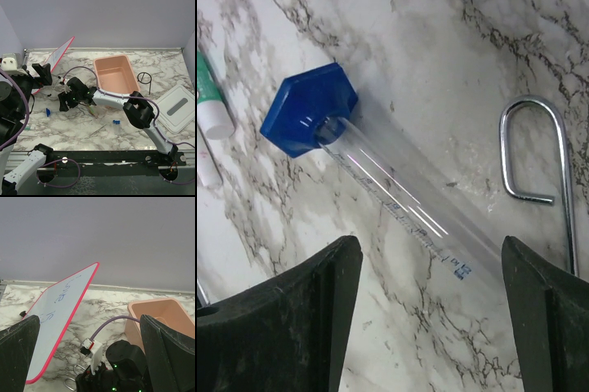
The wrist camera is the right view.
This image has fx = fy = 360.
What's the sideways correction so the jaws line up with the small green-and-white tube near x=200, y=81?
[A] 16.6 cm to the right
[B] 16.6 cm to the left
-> [B] 16.6 cm to the left
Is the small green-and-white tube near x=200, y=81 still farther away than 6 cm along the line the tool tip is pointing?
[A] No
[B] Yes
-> [B] Yes
